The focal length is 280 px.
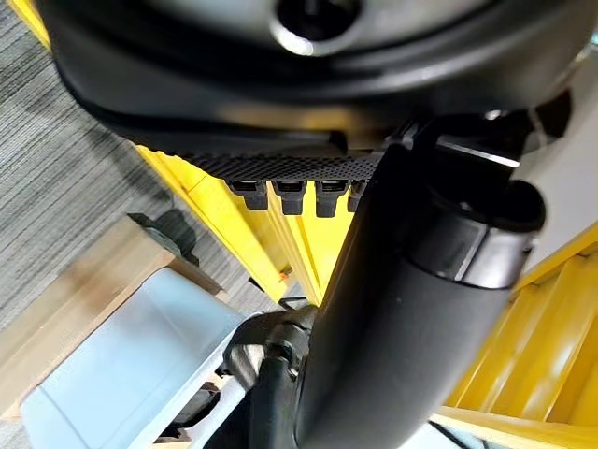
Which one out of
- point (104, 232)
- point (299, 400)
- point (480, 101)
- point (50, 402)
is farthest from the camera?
point (104, 232)

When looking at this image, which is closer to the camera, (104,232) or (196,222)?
(104,232)

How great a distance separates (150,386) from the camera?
586 millimetres

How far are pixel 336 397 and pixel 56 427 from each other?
829 mm

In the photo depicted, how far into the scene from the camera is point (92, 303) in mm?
706

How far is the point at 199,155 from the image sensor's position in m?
0.073

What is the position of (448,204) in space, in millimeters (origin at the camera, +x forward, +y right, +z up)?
(52, 26, 6)

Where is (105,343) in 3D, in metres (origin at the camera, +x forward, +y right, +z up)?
(0.663, -0.485, -0.258)

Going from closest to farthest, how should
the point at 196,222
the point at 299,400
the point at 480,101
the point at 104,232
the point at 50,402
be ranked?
the point at 480,101 → the point at 299,400 → the point at 50,402 → the point at 104,232 → the point at 196,222

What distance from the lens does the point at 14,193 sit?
1.954 feet

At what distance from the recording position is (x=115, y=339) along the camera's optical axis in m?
0.664

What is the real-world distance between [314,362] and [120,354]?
749 millimetres

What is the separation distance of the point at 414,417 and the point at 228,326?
0.610 m

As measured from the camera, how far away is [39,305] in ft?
2.376

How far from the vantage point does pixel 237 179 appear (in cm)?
9.7

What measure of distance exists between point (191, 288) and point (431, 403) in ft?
2.353

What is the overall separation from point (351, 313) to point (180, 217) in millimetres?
985

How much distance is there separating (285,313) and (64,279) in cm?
82.5

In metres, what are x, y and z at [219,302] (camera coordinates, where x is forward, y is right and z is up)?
(0.671, -0.219, -0.162)

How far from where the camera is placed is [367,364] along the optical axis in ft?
0.220

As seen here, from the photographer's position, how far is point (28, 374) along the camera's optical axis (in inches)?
25.41

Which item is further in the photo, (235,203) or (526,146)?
(235,203)

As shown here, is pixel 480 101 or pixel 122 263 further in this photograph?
pixel 122 263
